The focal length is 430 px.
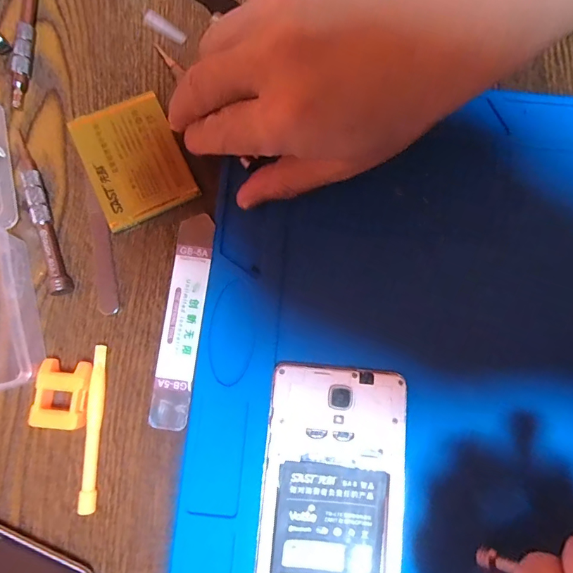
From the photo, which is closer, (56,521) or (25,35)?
(56,521)

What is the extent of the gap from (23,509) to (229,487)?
10.7 centimetres

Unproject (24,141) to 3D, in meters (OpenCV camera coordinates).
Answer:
(-0.156, -0.086, 0.257)

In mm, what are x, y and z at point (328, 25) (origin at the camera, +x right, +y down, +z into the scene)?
(17, -104, 172)

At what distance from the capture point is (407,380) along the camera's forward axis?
0.233m

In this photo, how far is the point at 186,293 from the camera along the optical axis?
23.9cm

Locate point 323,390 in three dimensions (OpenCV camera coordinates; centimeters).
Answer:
(1.9, 5.4, 22.2)

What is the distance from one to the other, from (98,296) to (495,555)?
243mm

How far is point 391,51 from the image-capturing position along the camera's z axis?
176 mm

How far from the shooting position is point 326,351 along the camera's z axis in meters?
0.235

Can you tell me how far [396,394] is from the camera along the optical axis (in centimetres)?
22.2

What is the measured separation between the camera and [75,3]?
0.277 metres

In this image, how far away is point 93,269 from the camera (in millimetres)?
245

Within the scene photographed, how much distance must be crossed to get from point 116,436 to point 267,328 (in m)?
0.099

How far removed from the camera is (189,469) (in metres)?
0.225

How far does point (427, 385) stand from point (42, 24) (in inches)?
12.62

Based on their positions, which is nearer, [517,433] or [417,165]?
[517,433]

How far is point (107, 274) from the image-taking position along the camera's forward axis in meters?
0.244

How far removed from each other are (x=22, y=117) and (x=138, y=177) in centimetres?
8.6

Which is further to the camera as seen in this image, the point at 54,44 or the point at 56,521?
the point at 54,44

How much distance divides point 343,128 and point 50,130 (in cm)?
18.5
